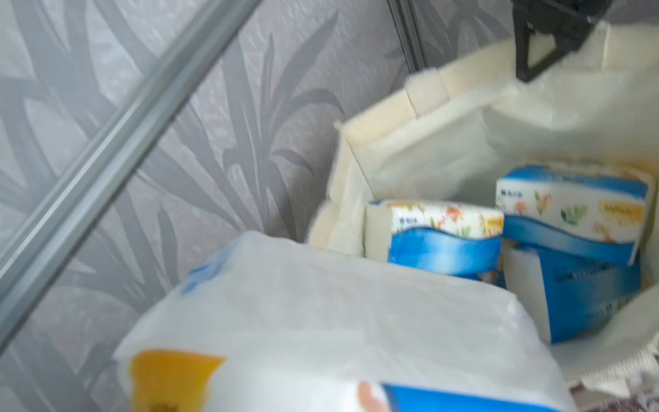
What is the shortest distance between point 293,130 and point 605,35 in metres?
0.392

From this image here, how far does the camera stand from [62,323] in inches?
13.84

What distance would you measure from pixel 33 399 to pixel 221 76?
14.27 inches

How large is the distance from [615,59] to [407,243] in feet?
0.773

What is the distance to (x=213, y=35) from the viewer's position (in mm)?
408

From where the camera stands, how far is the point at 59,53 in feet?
1.106

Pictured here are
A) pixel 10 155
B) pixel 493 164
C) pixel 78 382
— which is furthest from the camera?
pixel 493 164

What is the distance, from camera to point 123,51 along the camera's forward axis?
0.375 meters

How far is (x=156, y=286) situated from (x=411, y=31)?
643mm

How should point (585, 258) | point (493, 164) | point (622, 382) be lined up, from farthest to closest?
point (493, 164) > point (585, 258) > point (622, 382)

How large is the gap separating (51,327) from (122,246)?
90 mm

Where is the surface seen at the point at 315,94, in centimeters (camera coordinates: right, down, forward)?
(-1.8, -16.4, 59.1)

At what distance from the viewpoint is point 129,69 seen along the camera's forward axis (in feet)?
1.245

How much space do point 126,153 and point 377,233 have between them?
0.812ft

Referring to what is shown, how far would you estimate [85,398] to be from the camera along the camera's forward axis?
1.219 ft

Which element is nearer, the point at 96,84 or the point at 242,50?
the point at 96,84

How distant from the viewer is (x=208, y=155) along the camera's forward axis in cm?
45.6

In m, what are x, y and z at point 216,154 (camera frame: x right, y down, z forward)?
(-0.136, -0.057, 0.464)

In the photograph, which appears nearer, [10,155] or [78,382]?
[10,155]

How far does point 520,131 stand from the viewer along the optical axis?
1.287ft

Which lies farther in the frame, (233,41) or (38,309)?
(233,41)

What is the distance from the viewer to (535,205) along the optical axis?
0.359 metres

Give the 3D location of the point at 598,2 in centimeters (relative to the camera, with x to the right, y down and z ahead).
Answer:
(20.3, -14.3, 26.5)
